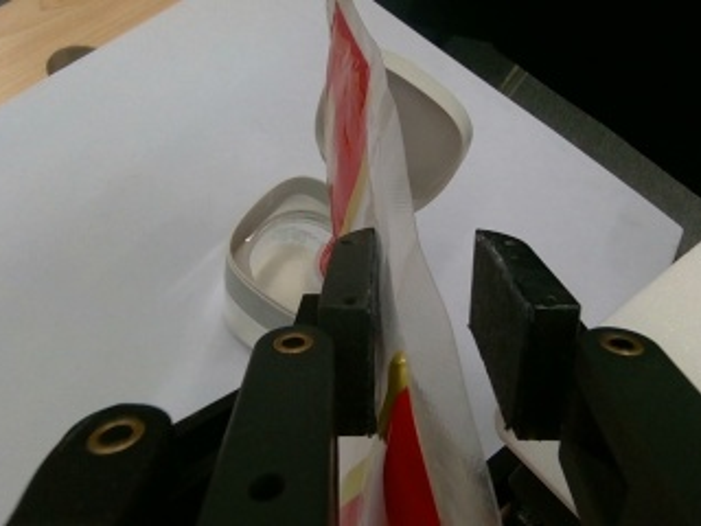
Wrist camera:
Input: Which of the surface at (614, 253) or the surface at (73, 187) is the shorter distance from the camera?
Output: The surface at (73, 187).
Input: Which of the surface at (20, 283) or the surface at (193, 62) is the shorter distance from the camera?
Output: The surface at (20, 283).
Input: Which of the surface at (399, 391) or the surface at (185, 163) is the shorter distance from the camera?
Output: The surface at (399, 391).
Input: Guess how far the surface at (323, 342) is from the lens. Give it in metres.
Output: Roughly 0.075m.
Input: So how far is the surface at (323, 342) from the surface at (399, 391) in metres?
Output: Roughly 0.020m.
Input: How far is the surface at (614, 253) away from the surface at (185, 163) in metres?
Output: Roughly 0.374m.
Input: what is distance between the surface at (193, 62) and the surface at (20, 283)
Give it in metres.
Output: Roughly 0.216m.
